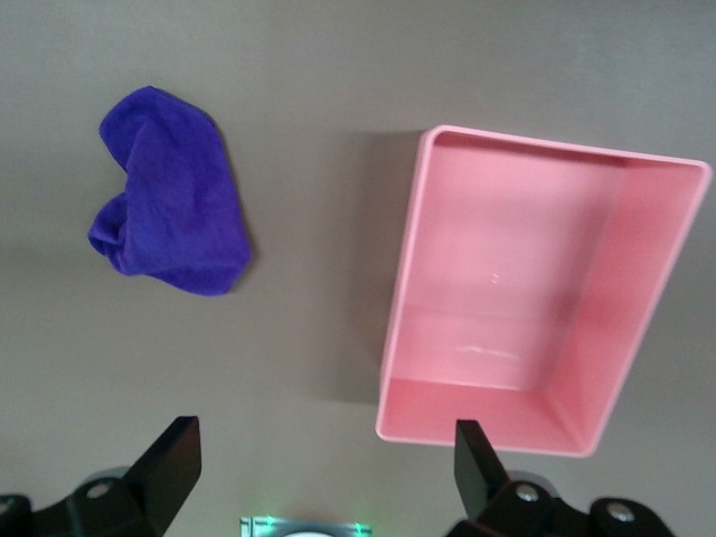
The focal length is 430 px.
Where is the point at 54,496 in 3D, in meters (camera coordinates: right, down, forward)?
(-0.443, 0.326, 0.620)

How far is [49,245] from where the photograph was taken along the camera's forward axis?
0.478 meters

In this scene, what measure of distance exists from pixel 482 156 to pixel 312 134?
0.175m

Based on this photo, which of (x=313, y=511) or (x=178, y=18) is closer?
(x=178, y=18)

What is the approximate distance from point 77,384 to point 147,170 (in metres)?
0.316

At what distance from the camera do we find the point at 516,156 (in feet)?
1.460

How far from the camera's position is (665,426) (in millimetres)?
581

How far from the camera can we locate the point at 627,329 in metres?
0.430

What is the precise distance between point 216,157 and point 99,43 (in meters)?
0.146

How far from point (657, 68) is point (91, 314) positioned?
2.178 ft

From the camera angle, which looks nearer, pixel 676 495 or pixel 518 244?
pixel 518 244

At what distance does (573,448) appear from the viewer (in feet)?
1.553

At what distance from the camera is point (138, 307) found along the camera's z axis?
0.508 meters

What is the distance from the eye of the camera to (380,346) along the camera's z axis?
529 mm

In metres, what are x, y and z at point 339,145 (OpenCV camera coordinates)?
(-0.022, -0.127, 0.441)

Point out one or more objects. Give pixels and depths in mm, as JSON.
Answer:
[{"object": "pink bin", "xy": [492, 313], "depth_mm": 512}]

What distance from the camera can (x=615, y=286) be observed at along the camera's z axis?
45.3 centimetres

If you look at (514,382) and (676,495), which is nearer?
(514,382)
